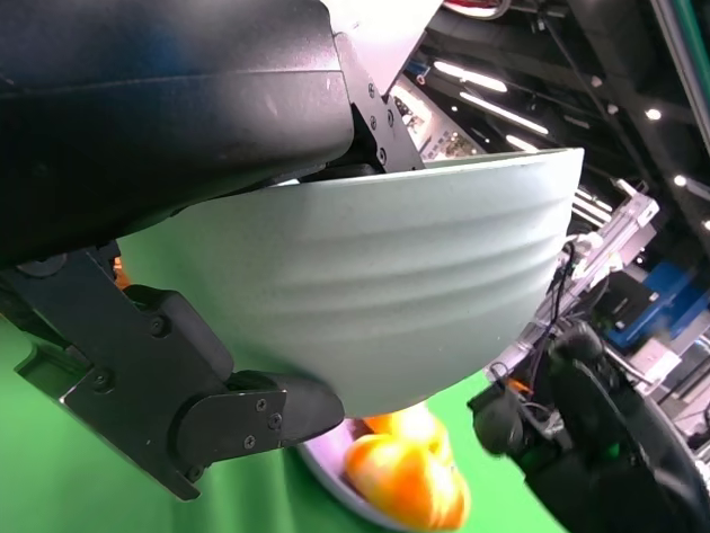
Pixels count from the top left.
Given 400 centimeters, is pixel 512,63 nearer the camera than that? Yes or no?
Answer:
No
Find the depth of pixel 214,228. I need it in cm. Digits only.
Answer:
8.7
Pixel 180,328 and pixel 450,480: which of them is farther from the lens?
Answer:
pixel 450,480
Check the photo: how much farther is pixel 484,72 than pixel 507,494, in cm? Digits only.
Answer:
506.8
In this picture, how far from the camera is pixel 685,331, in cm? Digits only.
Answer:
547.4
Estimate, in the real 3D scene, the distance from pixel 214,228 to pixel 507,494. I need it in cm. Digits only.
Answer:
53.4
